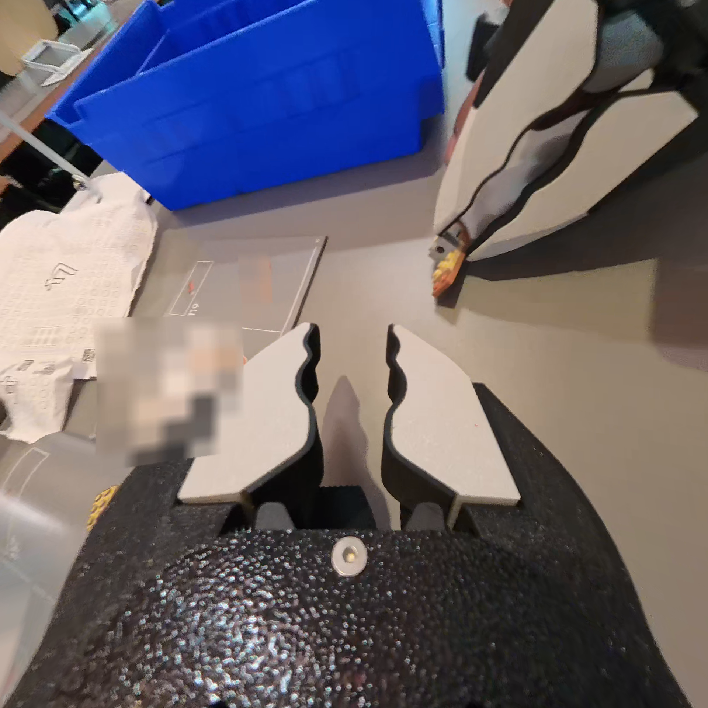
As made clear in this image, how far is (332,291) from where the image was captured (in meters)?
0.206

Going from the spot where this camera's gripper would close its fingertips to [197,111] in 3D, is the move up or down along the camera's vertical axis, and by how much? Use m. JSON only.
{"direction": "up", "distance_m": 0.167}

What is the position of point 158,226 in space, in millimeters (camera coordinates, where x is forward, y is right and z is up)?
(315, -207, 135)

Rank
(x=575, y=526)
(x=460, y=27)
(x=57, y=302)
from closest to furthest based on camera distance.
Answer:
(x=575, y=526) → (x=57, y=302) → (x=460, y=27)

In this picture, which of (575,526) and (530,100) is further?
(530,100)

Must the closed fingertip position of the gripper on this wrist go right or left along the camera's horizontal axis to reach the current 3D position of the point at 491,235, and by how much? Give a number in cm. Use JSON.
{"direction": "right", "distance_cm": 7.2}

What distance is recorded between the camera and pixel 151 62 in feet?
1.005

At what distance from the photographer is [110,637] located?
1.59 inches

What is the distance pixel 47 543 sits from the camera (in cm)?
14.7

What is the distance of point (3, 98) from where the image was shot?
136.0 centimetres

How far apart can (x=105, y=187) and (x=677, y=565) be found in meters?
0.599

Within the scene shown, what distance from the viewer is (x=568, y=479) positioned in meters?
0.065

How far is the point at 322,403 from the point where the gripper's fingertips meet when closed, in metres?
0.054

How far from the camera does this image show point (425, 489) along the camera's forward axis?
0.066m

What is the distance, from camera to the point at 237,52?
0.597ft

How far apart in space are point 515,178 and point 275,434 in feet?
0.739

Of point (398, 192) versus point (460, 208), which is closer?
point (460, 208)

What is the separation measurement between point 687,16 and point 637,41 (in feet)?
0.078

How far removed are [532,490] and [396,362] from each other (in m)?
0.052

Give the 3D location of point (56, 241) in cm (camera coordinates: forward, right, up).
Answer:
(29.8, -29.8, 11.3)

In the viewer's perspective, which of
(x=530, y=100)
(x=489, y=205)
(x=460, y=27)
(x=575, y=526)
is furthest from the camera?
(x=460, y=27)

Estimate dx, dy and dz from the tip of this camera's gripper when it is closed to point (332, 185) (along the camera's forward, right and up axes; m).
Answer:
(0.113, -0.018, 0.133)

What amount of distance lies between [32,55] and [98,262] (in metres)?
1.817

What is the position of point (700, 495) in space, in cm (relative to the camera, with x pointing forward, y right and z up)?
(11.1, 12.9, -5.3)

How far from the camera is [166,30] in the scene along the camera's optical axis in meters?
0.327

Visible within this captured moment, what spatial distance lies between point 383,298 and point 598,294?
0.113 meters

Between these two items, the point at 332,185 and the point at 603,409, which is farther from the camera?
the point at 332,185
